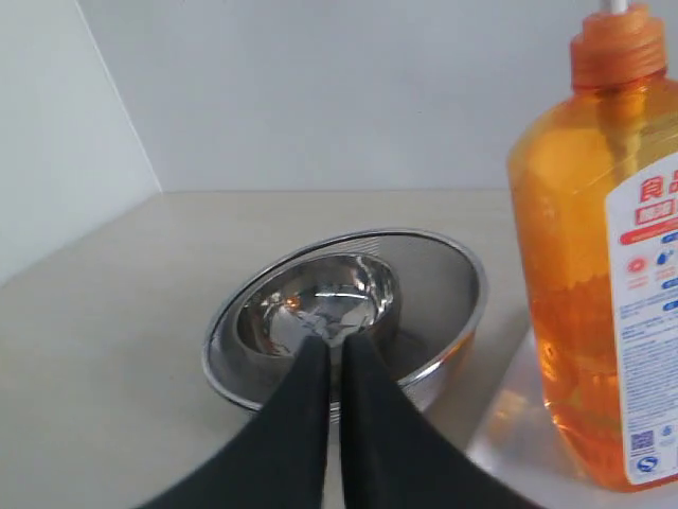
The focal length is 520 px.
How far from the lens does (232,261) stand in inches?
28.20

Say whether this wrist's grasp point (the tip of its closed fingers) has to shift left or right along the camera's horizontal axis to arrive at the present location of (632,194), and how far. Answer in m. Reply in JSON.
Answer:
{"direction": "right", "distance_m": 0.122}

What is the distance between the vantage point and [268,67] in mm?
761

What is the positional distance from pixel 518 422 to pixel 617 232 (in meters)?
0.185

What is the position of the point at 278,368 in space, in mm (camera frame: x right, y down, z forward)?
(-44, 98, 384)

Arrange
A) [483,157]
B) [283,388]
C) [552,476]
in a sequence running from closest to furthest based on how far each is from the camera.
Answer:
[283,388] < [552,476] < [483,157]

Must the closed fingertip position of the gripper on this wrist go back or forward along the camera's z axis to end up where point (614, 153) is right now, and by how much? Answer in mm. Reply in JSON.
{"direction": "forward", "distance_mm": 98}

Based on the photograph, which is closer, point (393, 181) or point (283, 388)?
point (283, 388)

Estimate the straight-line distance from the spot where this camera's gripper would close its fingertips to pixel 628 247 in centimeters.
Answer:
16.8

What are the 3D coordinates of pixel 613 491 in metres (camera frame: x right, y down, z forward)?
(0.157, 0.146, 0.299)

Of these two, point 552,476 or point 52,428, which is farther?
point 52,428

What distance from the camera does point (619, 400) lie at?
26.7cm

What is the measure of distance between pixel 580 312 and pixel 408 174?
50.2 centimetres

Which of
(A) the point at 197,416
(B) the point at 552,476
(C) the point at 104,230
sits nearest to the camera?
(B) the point at 552,476

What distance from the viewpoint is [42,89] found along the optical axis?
87.3 cm

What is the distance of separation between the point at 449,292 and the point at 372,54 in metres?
0.362

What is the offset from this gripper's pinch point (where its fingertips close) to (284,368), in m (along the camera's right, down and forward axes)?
(-0.038, 0.065, 0.260)

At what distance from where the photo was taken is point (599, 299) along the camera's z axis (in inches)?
9.57

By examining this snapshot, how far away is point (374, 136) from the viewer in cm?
73.3

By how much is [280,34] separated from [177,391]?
0.483 m

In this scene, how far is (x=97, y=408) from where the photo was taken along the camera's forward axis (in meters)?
0.498

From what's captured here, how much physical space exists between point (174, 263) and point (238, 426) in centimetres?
39.6

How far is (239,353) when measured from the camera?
1.335 ft

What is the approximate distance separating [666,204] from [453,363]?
0.164m

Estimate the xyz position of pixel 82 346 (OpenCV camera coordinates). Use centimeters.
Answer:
(-30.1, 13.1, 62.0)

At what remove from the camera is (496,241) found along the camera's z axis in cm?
57.7

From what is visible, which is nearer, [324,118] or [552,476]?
[552,476]
